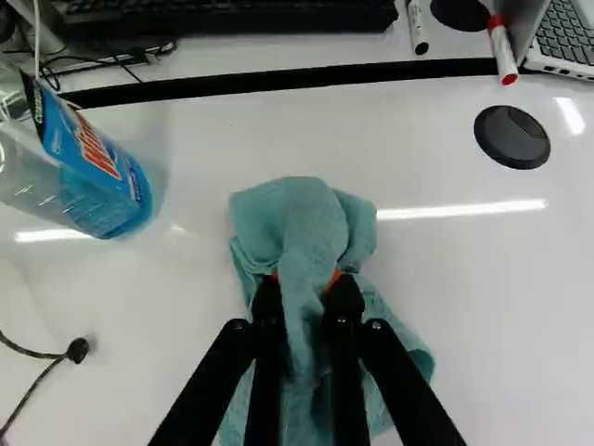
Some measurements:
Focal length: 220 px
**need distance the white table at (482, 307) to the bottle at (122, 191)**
About 0.334 m.

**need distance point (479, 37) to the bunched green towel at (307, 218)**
About 0.386 m.

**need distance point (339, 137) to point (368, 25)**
About 0.169 m.

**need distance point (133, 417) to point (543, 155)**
About 0.480 m.

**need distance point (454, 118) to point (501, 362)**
About 0.259 m.

